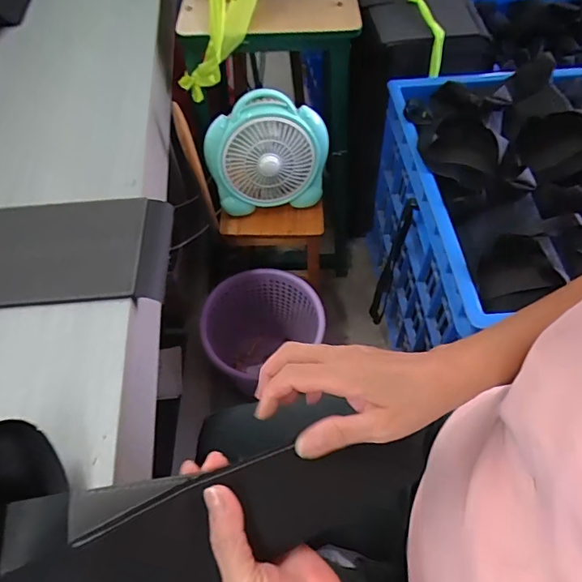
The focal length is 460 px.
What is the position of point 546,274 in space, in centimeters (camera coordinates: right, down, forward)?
(38.6, -2.5, 68.8)

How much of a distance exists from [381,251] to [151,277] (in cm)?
80.7

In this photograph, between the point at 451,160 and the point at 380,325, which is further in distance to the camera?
the point at 380,325

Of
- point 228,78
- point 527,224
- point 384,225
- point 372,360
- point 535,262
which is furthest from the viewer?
point 228,78

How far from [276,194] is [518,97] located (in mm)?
543

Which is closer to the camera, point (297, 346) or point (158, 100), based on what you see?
point (297, 346)

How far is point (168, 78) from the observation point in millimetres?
883

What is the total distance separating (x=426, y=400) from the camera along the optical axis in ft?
1.073

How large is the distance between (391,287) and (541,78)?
54.2cm

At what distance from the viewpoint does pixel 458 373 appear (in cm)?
33.1

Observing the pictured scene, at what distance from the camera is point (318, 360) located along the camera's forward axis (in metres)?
0.349

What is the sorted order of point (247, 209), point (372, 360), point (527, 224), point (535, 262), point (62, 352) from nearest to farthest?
point (372, 360) → point (62, 352) → point (535, 262) → point (527, 224) → point (247, 209)

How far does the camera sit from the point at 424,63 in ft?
3.627

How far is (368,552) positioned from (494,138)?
2.248ft

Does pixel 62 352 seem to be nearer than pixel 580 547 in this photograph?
No

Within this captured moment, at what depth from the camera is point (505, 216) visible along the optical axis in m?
0.763

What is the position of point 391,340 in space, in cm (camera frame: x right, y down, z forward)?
(25.7, 12.6, 117.1)

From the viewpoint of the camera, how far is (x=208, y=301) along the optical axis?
1072 millimetres

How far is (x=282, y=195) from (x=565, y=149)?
1.775 feet

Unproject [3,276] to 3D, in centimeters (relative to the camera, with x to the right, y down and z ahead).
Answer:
(-33.4, -1.7, 52.9)

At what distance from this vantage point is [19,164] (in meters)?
0.839

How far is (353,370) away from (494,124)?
763 mm

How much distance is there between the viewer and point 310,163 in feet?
3.005
